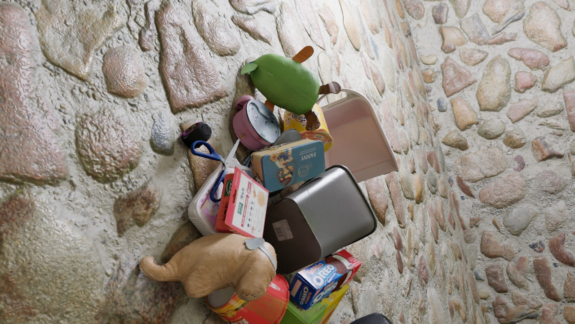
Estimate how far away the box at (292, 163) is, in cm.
93.6
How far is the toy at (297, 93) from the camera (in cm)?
105.9
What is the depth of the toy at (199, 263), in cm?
70.2
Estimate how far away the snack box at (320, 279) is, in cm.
87.3
